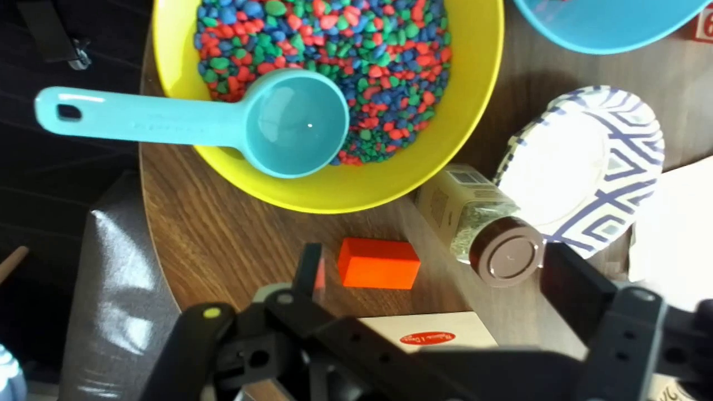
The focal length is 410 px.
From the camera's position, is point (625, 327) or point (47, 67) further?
point (47, 67)

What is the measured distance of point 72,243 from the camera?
1312 millimetres

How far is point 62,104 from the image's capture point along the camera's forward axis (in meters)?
0.18

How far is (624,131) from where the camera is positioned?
12.69 inches

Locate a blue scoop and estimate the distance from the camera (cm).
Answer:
(295, 125), 24.3 cm

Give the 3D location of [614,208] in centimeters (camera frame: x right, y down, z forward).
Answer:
(21.5, 0.4, 34.6)

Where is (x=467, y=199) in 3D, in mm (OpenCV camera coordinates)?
(70, -3, 268)

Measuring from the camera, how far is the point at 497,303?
425 millimetres

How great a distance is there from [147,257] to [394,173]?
923 millimetres

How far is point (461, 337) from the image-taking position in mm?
376

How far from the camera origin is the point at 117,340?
1.05 meters

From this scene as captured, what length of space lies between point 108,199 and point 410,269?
95.8 cm

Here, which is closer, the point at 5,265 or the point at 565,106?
the point at 565,106

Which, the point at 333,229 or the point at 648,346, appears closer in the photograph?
the point at 648,346

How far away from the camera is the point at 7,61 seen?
104.7cm

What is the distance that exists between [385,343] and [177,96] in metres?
0.17

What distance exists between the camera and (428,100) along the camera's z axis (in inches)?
10.04

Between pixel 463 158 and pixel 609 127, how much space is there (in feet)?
0.38
